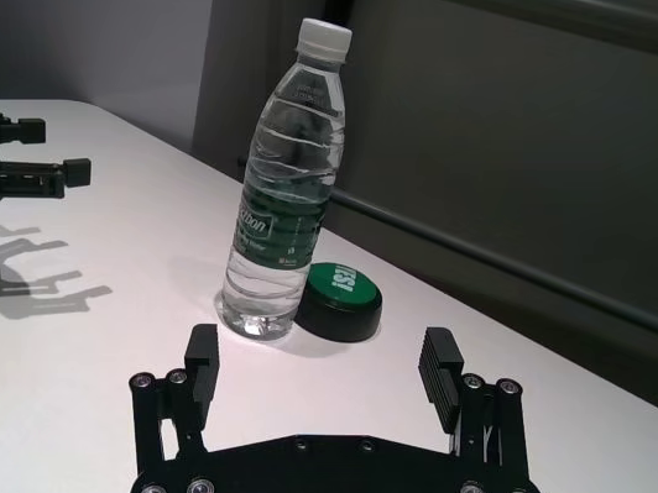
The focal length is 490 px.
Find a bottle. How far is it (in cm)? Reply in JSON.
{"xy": [298, 139], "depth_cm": 30.8}
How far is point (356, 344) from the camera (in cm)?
41.4
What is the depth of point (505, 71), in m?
0.832
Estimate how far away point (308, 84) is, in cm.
30.1
